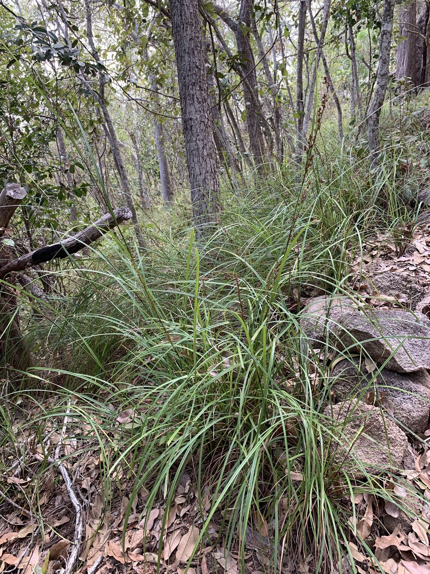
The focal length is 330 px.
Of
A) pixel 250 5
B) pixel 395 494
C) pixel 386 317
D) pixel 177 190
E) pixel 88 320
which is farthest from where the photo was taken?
pixel 177 190

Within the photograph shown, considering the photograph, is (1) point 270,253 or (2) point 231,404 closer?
(2) point 231,404

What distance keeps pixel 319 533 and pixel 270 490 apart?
0.72 ft

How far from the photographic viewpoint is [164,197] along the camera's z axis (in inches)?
381

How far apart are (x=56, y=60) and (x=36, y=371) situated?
150 inches

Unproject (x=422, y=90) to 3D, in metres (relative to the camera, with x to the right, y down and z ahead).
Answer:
(3.67, -3.46, 5.85)

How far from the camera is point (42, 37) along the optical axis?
8.20 ft

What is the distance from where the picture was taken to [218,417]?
55.6 inches

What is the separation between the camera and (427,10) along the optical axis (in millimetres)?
5645

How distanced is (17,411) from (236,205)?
2359mm

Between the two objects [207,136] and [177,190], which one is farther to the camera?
[177,190]

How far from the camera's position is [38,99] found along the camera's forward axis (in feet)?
10.9

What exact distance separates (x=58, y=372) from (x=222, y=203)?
6.92 ft

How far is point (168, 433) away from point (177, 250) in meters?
1.44

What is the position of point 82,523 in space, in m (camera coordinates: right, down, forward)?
(-0.59, 1.05, 1.48)

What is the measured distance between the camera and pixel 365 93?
23.6ft

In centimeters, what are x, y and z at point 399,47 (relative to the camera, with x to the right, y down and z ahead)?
(339, -439, 608)

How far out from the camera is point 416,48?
5.96 meters

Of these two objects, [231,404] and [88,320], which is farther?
[88,320]

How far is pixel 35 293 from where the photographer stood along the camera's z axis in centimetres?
274

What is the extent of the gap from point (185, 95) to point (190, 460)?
3.05 meters

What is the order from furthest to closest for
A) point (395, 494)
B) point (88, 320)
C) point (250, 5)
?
point (250, 5)
point (88, 320)
point (395, 494)

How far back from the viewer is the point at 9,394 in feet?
5.82
